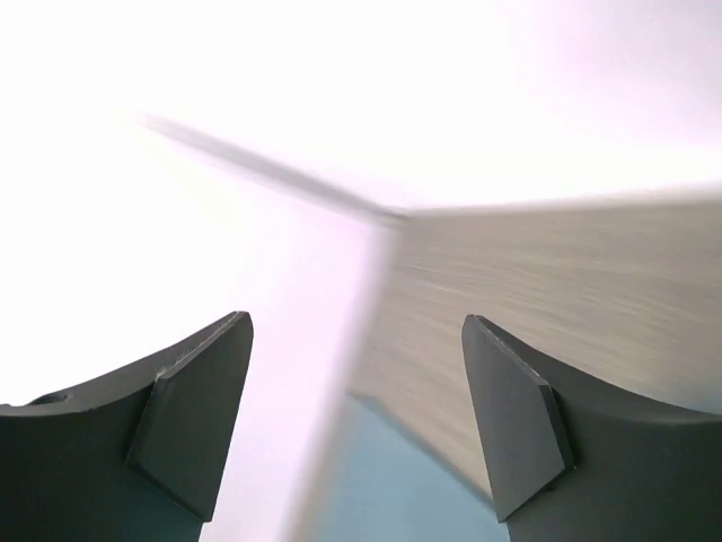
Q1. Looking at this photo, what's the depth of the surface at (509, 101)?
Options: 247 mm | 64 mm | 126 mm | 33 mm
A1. 247 mm

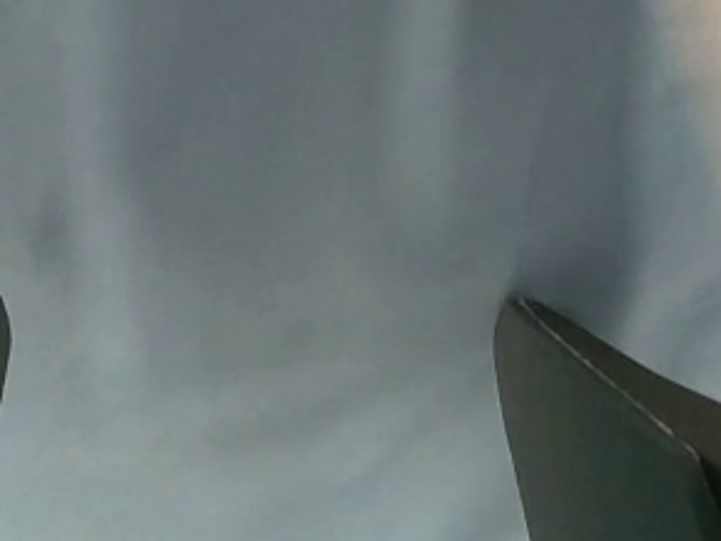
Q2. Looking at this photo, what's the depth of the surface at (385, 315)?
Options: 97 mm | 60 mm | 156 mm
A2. 156 mm

